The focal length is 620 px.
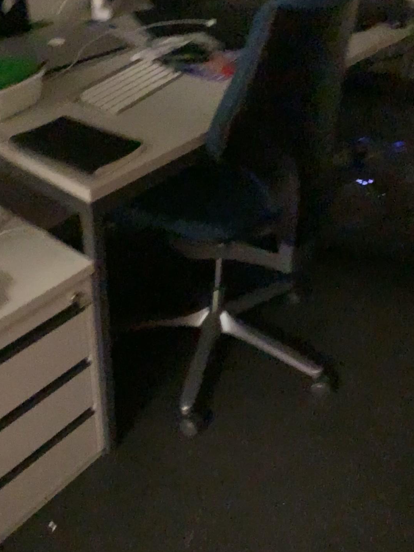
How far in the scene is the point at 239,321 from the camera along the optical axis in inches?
74.5

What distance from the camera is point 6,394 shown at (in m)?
1.16

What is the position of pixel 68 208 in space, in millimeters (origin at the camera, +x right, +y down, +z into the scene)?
(-266, -129, 1182)

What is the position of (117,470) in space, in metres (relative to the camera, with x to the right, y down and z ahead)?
(-0.22, 0.48, 1.51)

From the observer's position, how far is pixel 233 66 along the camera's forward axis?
4.77 ft

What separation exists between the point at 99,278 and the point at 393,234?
1.33 meters

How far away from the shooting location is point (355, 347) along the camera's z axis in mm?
1890

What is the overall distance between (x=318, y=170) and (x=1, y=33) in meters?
0.87

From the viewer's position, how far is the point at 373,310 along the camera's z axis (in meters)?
2.04

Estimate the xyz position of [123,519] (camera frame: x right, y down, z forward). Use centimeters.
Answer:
(-19, 56, 141)

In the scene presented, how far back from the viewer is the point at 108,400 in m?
1.45

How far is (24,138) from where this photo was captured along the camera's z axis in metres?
1.21

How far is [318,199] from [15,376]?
0.80m

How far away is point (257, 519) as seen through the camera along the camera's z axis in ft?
4.70

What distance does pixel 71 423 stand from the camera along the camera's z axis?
1367 mm

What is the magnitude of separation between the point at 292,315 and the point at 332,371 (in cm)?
25

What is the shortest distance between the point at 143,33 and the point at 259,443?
3.74 feet

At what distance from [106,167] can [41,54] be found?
52cm

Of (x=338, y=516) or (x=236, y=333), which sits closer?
(x=338, y=516)
